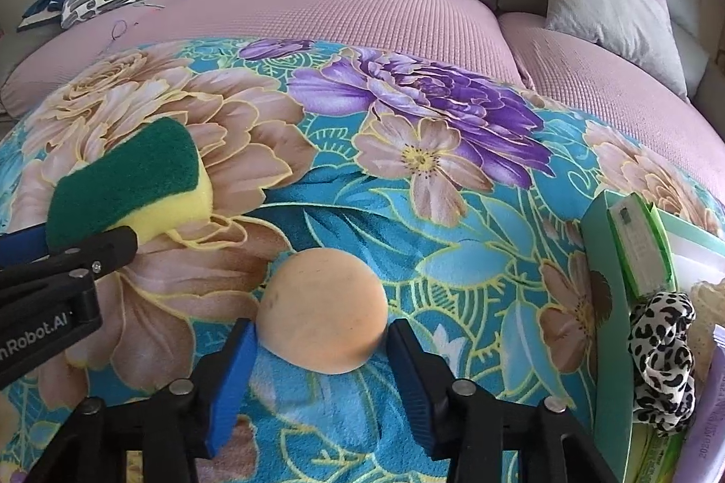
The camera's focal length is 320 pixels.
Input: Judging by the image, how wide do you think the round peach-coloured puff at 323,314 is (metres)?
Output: 0.047 metres.
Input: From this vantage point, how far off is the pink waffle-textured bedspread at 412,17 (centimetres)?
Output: 33.7 centimetres.
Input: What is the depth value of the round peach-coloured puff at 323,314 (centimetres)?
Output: 11.2 centimetres.
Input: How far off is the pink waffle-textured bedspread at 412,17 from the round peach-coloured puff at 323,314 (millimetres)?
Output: 412 millimetres.
